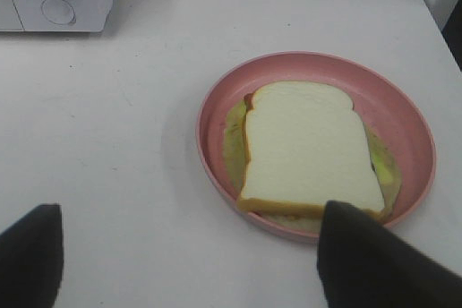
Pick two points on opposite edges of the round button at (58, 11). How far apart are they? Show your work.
Real size ≈ 3.5 cm
Opposite edges: (42, 11), (73, 11)
Size in pixels = 73 - 42 = 31 px
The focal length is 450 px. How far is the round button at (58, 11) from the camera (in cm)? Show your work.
Distance = focal length * real size / size in pixels = 450 * 3.5 / 31 = 50.8 cm
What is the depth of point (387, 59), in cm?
50.2
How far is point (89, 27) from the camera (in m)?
0.517
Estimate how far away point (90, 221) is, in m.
0.380
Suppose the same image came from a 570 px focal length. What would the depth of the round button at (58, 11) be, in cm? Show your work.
Distance = focal length * real size / size in pixels = 570 * 3.5 / 31 = 64.4 cm
